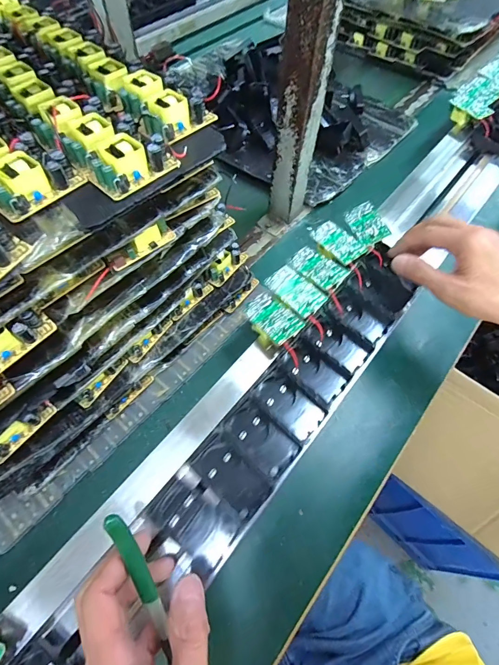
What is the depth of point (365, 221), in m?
0.42
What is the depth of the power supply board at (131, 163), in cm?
26.9
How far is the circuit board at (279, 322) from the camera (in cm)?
36.3
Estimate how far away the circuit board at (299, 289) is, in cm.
38.1
